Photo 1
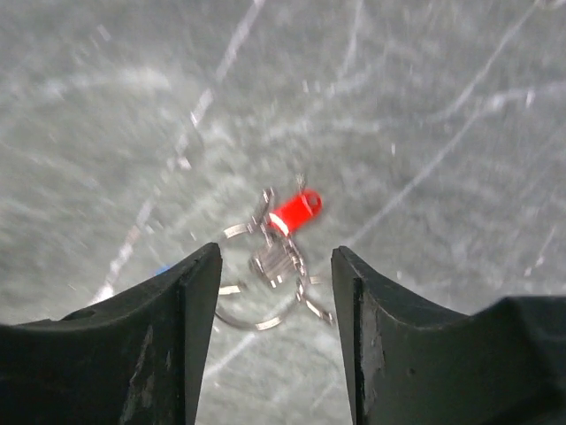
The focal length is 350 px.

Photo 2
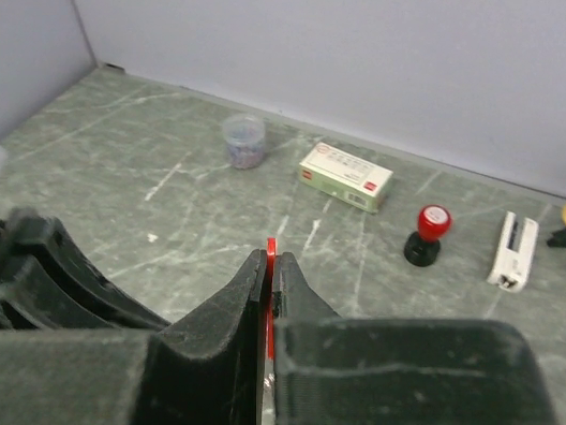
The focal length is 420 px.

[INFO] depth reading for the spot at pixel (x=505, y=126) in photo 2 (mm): 549
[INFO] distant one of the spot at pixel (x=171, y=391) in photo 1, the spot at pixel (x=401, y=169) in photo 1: spot at pixel (x=401, y=169) in photo 1
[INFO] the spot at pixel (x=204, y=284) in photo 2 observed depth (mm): 487
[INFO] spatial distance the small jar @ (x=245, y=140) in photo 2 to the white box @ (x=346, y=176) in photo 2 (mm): 146
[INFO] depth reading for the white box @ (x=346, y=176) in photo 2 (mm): 541
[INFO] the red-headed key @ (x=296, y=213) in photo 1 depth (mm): 279
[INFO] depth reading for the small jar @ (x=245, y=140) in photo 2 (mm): 572
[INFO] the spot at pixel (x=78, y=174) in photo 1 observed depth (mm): 277
